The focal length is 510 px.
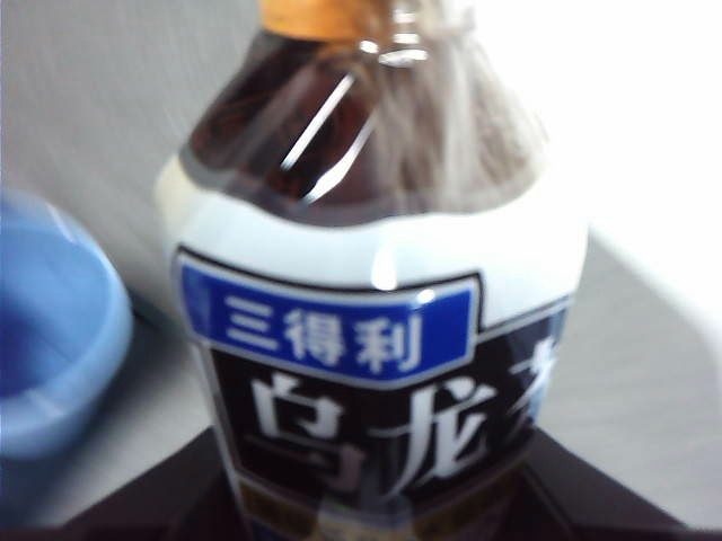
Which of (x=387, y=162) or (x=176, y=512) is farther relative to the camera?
(x=387, y=162)

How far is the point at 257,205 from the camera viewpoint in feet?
0.33

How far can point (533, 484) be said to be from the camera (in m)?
0.08

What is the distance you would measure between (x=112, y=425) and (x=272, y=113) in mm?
199

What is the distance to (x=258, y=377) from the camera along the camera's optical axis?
0.205 feet

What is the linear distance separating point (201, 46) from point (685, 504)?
543mm

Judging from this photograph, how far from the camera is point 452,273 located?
59 mm

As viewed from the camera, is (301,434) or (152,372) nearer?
(301,434)

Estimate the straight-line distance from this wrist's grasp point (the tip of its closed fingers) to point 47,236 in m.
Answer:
0.16

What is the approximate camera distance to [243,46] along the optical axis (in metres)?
0.47

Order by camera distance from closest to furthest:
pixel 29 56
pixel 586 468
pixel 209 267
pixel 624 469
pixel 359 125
pixel 209 267 < pixel 586 468 < pixel 359 125 < pixel 29 56 < pixel 624 469

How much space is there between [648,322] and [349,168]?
0.41 metres

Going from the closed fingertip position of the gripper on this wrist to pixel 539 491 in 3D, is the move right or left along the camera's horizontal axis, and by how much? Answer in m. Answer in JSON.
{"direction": "right", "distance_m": 0.024}

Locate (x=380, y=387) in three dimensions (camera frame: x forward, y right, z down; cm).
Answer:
(6.1, 0.1, 1.4)

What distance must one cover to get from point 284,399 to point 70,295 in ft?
0.69

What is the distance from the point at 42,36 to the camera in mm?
367

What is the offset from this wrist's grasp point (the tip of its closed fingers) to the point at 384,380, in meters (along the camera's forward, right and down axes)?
(-0.063, 0.001, -0.016)

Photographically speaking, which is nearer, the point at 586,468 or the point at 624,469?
the point at 586,468

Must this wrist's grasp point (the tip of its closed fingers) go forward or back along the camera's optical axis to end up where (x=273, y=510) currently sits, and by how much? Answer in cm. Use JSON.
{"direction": "back", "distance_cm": 5.2}

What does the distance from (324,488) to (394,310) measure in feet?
0.09

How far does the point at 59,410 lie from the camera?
202 mm

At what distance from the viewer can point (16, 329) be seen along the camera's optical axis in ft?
0.80

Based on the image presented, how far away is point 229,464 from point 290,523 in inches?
0.48

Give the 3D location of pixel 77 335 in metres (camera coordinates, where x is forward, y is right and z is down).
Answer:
(0.240, -0.137, 0.031)

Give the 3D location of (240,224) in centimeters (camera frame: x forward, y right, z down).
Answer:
(5.8, -1.5, -0.5)

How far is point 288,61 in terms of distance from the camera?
0.21m

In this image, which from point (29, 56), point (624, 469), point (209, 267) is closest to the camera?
point (209, 267)
